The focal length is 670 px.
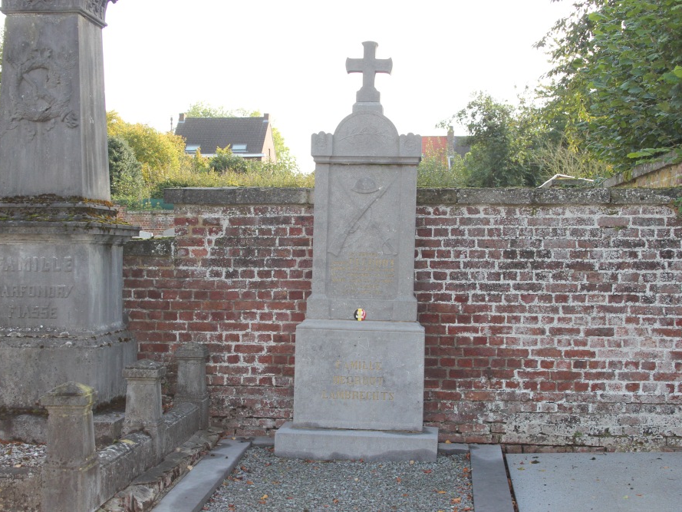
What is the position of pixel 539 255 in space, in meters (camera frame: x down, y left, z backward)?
(-0.01, -1.61, -5.44)

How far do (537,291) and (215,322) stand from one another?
268 centimetres

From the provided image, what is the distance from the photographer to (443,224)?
18.1 ft

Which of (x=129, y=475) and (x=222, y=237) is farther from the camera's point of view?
(x=222, y=237)

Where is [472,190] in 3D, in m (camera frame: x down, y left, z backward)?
(-0.53, -1.07, -5.46)

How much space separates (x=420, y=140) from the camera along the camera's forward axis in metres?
5.24

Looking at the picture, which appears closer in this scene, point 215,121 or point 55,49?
point 55,49

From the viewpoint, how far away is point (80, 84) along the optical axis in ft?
16.8

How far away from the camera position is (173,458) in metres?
4.68

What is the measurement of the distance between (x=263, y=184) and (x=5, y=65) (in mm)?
11099

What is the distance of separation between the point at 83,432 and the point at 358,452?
216 cm

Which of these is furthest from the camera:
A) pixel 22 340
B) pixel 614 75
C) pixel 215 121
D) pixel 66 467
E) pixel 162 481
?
pixel 215 121

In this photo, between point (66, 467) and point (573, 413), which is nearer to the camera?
point (66, 467)

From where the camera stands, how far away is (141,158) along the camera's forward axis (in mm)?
34958

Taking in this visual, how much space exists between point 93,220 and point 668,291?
450 cm

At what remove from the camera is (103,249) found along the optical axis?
5325 mm

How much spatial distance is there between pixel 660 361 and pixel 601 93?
325 centimetres

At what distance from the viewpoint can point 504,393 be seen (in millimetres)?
5482

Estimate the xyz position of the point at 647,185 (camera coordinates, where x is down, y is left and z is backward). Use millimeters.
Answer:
(-726, -3157, -6892)

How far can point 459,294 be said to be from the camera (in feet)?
18.1

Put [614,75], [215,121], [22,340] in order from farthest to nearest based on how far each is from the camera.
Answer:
[215,121] > [614,75] > [22,340]

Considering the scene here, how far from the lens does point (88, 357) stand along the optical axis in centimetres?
496

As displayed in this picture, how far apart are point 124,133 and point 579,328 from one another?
32970 mm
